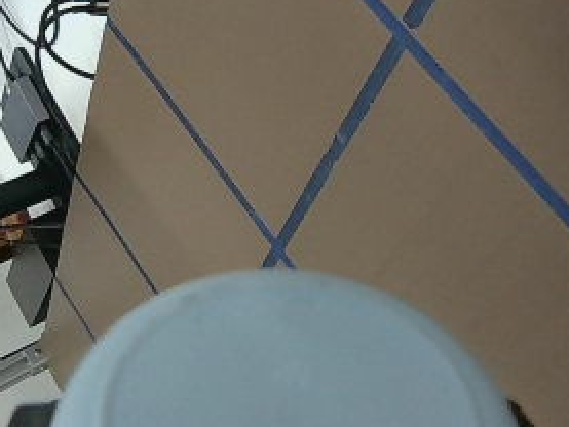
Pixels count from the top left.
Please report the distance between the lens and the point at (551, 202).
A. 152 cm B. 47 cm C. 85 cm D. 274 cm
B
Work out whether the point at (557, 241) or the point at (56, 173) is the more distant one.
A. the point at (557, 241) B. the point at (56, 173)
B
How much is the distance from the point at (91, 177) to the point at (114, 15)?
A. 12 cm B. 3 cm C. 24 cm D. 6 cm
C
